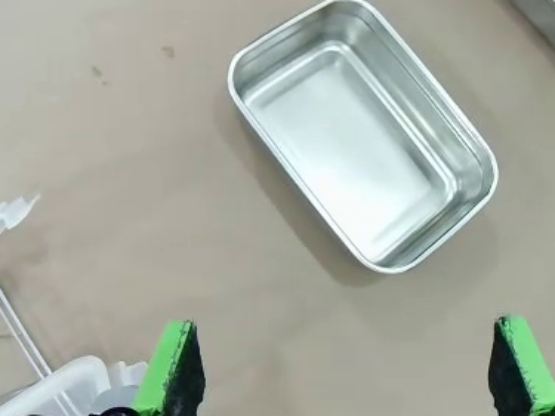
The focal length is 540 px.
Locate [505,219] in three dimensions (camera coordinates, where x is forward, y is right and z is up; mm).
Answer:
(404, 182, -11)

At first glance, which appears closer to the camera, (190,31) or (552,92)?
(190,31)

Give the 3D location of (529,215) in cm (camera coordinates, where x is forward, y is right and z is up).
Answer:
(40.7, 20.5, -0.8)

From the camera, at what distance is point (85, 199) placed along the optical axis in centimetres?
37.3

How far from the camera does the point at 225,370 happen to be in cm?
36.3

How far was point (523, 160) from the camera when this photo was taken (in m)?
0.415

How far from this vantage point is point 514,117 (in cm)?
42.1

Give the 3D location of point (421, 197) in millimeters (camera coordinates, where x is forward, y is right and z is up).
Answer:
(399, 109, 7)

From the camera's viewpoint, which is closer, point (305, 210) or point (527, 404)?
point (527, 404)

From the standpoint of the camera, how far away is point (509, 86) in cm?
42.7

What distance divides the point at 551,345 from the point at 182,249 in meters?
0.300

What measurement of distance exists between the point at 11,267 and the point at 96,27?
19.6 cm

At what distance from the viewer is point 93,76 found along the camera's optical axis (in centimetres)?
38.9

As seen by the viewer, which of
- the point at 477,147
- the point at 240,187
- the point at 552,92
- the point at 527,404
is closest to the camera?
the point at 527,404

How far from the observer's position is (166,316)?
14.39 inches

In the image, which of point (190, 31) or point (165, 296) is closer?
point (165, 296)

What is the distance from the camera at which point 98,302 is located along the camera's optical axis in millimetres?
362

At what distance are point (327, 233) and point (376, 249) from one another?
0.038m

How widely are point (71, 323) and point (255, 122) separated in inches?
7.56

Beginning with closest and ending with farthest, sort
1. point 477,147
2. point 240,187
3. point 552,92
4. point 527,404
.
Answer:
point 527,404 < point 477,147 < point 240,187 < point 552,92

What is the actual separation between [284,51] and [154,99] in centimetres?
10.5

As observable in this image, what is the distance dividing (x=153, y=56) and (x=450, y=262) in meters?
0.278

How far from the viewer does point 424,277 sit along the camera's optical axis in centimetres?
38.9
